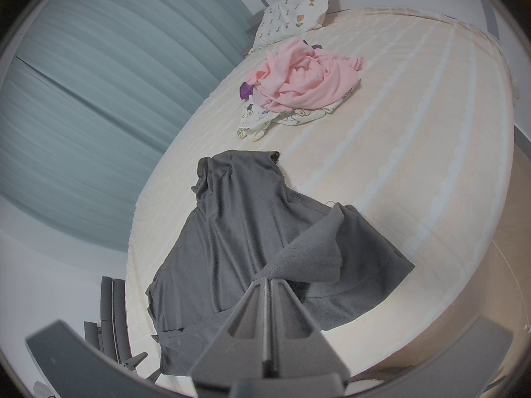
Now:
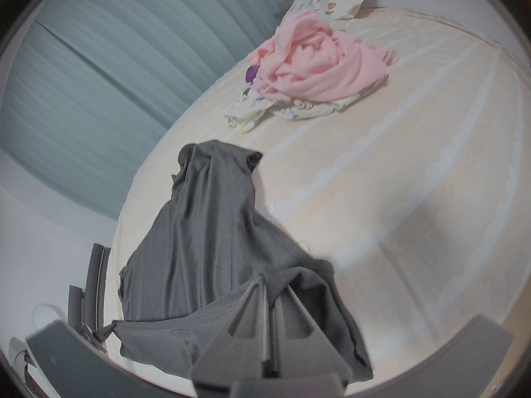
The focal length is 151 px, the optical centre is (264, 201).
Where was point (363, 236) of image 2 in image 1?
[367, 188]
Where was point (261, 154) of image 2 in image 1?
[279, 153]
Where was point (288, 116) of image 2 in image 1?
[292, 122]
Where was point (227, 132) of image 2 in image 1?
[238, 142]
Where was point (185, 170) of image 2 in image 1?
[206, 180]
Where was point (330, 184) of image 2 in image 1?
[336, 162]
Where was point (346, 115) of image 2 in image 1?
[335, 115]
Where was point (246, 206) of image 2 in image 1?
[279, 190]
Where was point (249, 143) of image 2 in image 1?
[264, 147]
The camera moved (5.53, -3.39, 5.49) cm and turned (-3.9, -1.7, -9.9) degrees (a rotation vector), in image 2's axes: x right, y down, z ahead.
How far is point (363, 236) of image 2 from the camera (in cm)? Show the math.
Same point in image 1: (367, 188)
Lens distortion: too large to triangulate
Depth ≈ 11.1 cm
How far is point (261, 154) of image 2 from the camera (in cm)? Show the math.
Same point in image 1: (279, 153)
Lens distortion: small
Without the rotation = (279, 153) rotated by (3.9, 1.7, 9.9) degrees = (293, 145)
Parallax in x = 293 − 261 = 32 px
Pixels from centre = 293 − 264 = 29 px
Depth = (focal length × move right − pixels from centre × move ahead) ÷ parallax = (151 × 5.53 − 29 × 5.49) ÷ 32 = (835.03 − 159.21) ÷ 32 = 675.82 ÷ 32 = 21.1 cm
